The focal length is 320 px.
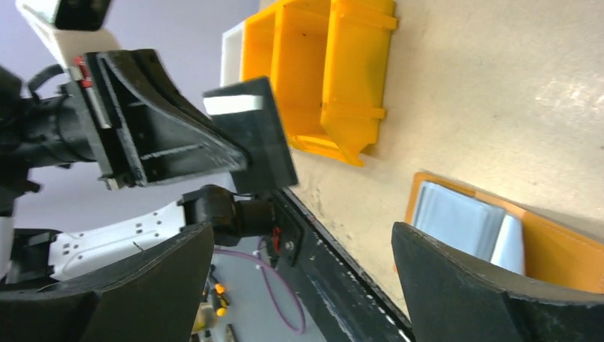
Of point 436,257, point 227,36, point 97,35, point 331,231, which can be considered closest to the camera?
point 436,257

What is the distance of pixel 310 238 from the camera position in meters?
0.47

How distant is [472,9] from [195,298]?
28.3cm

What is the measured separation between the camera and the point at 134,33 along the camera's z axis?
1.986 ft

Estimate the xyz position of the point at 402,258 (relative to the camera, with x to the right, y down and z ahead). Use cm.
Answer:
(4.1, 3.6, 13.1)

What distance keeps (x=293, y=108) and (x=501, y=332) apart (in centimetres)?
36.0

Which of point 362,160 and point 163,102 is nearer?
point 163,102

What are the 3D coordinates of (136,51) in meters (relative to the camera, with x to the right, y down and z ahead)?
(-0.120, -0.087, 0.235)

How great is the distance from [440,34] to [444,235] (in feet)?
0.57

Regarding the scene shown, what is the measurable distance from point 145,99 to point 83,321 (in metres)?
0.19

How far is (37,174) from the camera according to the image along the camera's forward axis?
2.075 feet

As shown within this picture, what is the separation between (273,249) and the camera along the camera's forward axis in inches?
22.29

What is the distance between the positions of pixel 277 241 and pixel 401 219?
269mm

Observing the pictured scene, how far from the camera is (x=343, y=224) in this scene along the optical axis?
1.332 ft

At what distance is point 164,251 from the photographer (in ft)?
0.33

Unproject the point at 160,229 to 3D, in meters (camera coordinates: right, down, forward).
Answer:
(-0.202, 0.083, 0.461)

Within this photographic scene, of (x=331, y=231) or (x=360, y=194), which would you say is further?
(x=331, y=231)

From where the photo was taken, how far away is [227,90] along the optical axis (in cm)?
22.7

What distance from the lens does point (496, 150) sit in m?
0.24

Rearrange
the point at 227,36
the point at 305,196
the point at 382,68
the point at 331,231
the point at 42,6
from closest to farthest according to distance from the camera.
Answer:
the point at 42,6, the point at 382,68, the point at 331,231, the point at 305,196, the point at 227,36

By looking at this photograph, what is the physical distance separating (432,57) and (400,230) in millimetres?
215

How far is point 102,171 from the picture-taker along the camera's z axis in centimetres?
23.4

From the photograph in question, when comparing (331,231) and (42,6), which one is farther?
(331,231)
